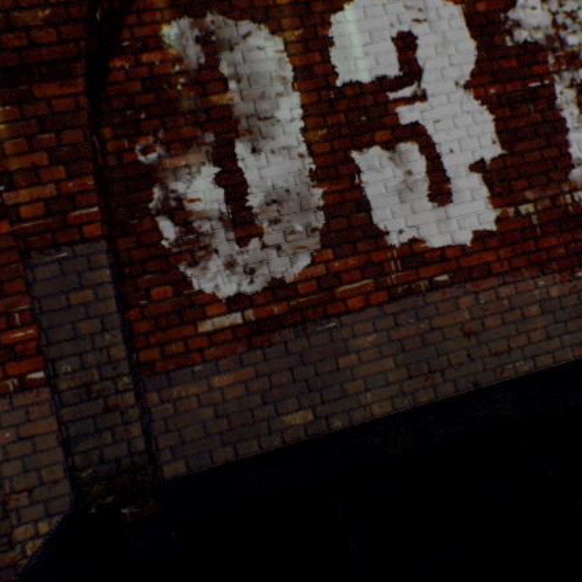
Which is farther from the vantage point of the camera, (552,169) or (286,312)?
(552,169)

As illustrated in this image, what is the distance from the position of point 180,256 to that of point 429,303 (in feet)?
5.74

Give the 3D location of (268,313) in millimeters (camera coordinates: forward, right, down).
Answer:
(2839, -155, 141)

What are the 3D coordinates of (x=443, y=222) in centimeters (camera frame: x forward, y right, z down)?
(299, 110, -50)

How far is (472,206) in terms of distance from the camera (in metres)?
3.02

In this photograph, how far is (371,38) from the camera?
286 centimetres

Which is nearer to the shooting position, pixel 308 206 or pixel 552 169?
pixel 308 206

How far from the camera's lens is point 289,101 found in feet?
9.18

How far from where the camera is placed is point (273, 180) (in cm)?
281

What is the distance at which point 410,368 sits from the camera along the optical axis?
2995 millimetres

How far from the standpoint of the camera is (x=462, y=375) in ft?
10.0

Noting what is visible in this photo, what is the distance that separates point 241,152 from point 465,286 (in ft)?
6.05

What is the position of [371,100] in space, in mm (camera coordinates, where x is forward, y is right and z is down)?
(2879, 577, -1372)

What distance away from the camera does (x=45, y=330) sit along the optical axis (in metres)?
2.46

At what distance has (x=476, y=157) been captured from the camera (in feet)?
9.87

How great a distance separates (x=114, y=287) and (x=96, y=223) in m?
0.40

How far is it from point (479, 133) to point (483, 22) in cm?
86

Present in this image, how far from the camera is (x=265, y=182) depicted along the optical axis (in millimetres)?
2799

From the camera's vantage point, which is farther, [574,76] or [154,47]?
[574,76]

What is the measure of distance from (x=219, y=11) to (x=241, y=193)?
128cm

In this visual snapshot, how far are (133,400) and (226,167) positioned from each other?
1572 mm
